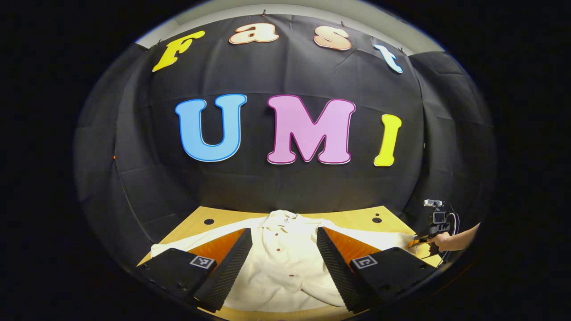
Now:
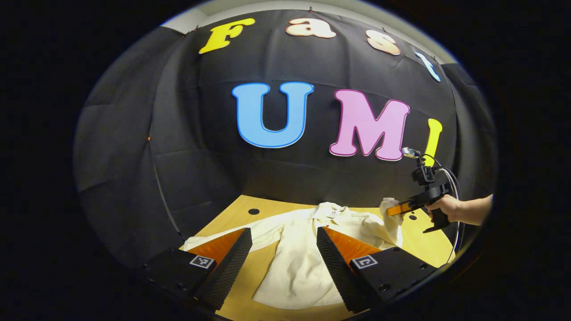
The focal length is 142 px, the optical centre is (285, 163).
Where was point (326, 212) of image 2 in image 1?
[278, 220]
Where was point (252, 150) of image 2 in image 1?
[198, 164]
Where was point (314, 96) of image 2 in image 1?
[250, 106]
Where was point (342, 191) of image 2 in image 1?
[291, 198]
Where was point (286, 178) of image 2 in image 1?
[232, 188]
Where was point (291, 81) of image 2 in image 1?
[225, 94]
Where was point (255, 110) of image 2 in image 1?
[195, 126]
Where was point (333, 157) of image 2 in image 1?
[273, 165]
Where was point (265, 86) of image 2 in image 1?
[202, 102]
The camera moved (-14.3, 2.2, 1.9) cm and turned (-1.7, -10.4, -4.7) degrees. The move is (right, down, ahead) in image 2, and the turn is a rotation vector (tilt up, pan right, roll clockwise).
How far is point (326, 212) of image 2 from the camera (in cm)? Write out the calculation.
Same point in image 1: (278, 220)
Lens distortion: too large to triangulate
Depth by eye ~ 58.6 cm
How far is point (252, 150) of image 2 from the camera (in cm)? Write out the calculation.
Same point in image 1: (198, 164)
Lens distortion: too large to triangulate
Depth by eye ~ 60.2 cm
